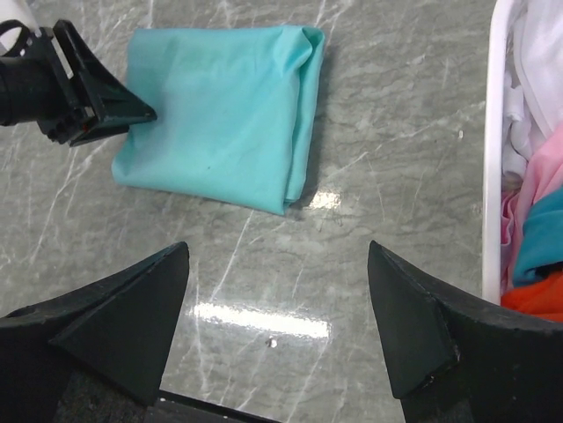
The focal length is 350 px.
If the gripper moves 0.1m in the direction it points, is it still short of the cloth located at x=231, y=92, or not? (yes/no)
yes

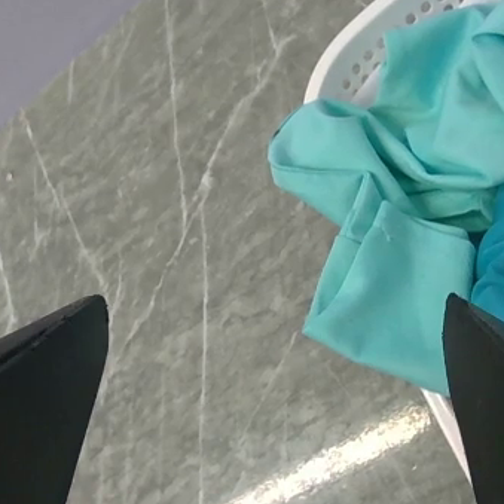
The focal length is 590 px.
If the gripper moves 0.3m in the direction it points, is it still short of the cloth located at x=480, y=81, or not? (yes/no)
no

